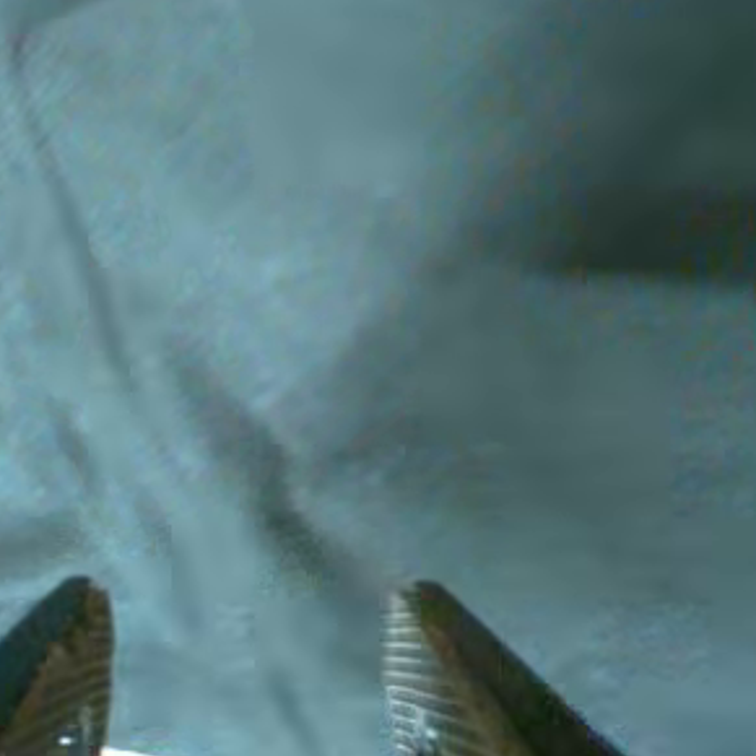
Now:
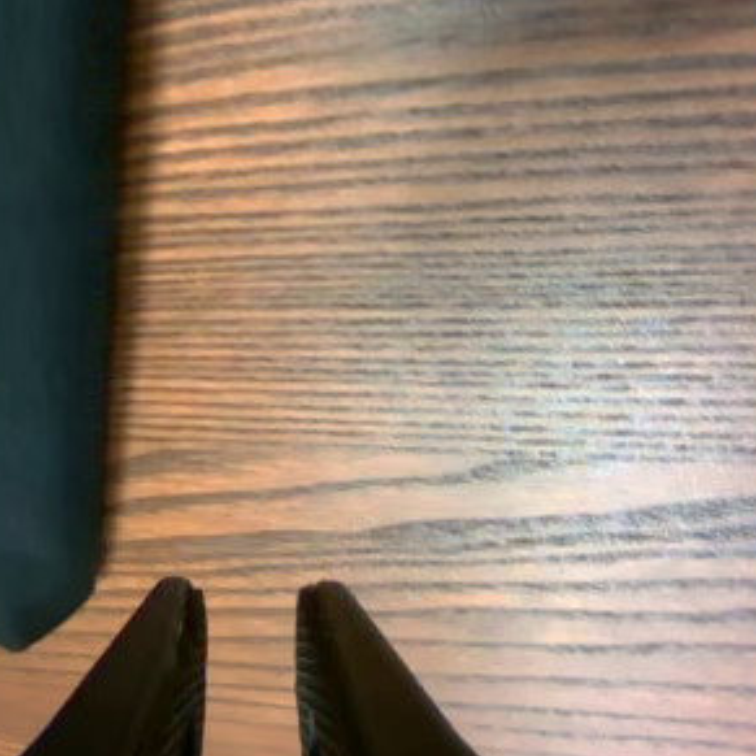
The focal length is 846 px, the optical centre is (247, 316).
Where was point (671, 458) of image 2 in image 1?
out of view
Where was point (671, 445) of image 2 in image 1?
out of view
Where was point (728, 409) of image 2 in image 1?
out of view
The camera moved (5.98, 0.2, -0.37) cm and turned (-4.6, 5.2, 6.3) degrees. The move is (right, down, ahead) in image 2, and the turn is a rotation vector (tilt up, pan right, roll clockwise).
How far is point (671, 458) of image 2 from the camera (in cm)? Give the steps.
In image 1: out of view, so can't triangulate
Estimated depth ~ 14.8 cm
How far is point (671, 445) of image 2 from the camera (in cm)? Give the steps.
In image 1: out of view, so can't triangulate
Estimated depth ~ 14.7 cm
